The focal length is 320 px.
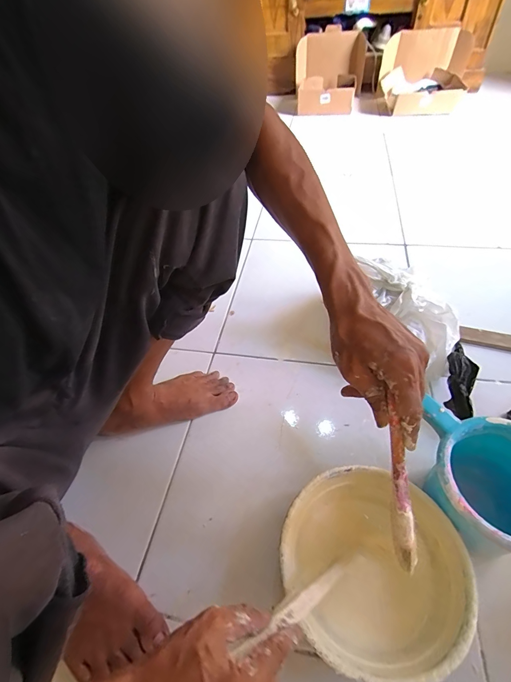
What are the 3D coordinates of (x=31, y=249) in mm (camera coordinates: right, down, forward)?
(-157, -64, 227)

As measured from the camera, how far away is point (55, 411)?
0.342 meters

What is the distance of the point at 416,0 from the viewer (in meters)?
1.298

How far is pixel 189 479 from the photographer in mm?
490

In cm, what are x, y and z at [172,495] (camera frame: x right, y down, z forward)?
(-12.2, 22.5, 47.4)

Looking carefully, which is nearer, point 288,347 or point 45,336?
point 45,336

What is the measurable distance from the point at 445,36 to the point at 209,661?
1991mm

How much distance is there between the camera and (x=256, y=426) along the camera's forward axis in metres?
0.549

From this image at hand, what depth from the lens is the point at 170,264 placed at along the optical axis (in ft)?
1.081

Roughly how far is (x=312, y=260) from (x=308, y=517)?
33.0 cm

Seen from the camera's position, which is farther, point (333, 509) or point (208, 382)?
point (208, 382)

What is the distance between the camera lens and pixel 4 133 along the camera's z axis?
18.9cm

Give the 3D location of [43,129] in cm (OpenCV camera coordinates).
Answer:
(-13.2, -13.2, 20.2)

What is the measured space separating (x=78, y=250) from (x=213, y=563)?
406 millimetres

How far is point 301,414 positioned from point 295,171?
372mm

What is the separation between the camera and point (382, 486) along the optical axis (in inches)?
17.09

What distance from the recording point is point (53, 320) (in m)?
0.259

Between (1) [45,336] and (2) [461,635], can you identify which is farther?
(2) [461,635]

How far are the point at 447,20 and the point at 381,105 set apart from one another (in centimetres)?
35.1

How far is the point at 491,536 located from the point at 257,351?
43.1 cm

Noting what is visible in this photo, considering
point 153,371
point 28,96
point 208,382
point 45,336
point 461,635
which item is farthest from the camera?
point 208,382

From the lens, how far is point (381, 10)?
135.2cm

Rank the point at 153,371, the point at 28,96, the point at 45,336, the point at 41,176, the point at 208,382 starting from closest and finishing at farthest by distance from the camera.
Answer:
the point at 28,96 → the point at 41,176 → the point at 45,336 → the point at 153,371 → the point at 208,382
